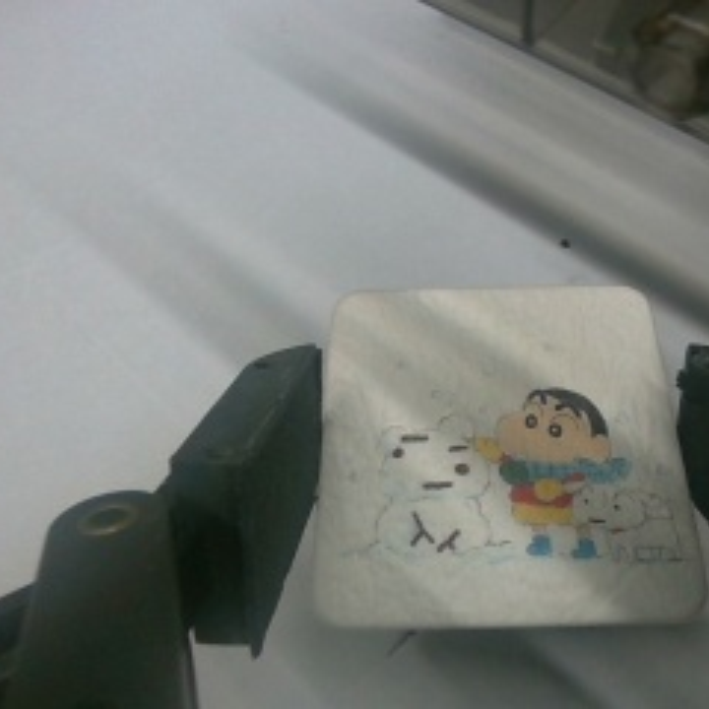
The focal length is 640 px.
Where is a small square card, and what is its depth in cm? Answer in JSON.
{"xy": [506, 503], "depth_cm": 8.3}
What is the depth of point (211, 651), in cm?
10.7
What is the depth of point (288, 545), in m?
0.077
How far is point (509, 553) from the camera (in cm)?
8.1
